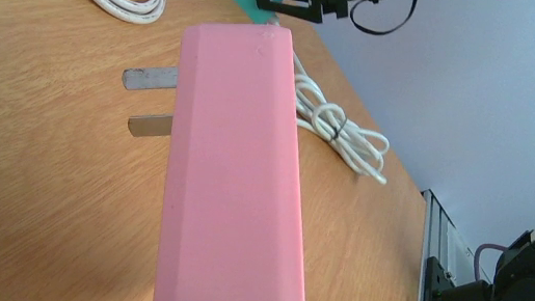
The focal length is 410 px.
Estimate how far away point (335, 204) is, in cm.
44.8
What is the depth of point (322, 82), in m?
0.591
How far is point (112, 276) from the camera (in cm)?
21.7
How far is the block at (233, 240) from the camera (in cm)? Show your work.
Real size ≈ 3.0 cm
Opposite edges: (160, 240), (302, 240)
Size in pixels = 302 - 160 = 142 px
Distance from the camera = focal length × real size / size in pixels = 410 × 3.0 / 142 = 8.7 cm
